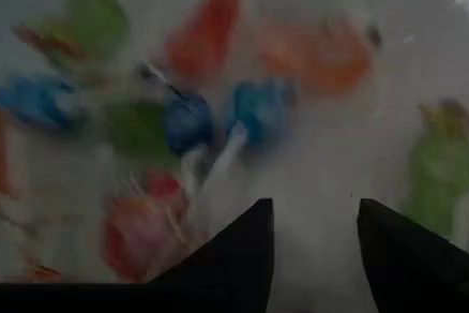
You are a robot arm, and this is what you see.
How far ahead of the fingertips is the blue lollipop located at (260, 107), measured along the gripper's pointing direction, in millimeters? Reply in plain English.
Only counting the approach direction, the blue lollipop located at (260, 107) is forward of the fingertip plane by 32 mm.
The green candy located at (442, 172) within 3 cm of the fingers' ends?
No
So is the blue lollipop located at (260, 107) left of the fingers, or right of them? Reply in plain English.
Compared with the jaws, the blue lollipop located at (260, 107) is off to the left.
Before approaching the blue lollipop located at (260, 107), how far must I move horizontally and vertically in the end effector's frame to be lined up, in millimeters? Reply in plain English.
To center the blue lollipop located at (260, 107) on the tool axis, the gripper moves 20 mm to the left and 25 mm up.
